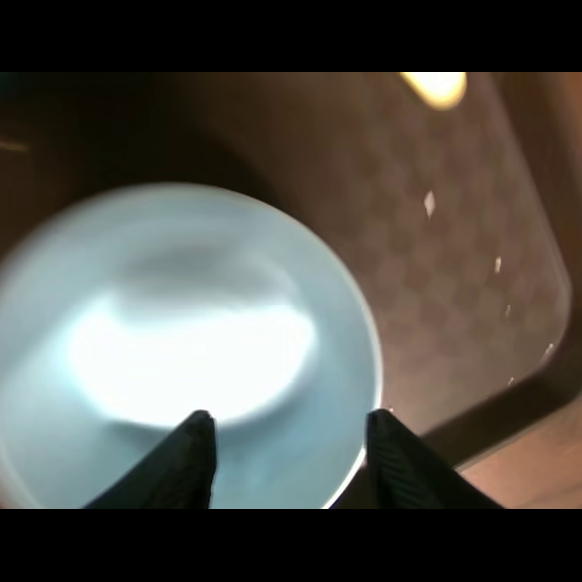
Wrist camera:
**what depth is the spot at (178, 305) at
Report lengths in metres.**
0.159 m

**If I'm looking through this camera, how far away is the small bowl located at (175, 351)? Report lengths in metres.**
0.162 m

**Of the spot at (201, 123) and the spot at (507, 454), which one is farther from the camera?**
The spot at (507, 454)

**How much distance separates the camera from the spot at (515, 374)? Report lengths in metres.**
0.184 m

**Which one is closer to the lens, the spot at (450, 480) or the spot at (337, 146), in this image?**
The spot at (450, 480)

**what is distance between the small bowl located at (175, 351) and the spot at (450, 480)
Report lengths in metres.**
0.122 m

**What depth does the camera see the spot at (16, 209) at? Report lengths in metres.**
0.149 m

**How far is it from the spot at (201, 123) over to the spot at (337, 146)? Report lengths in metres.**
0.055 m

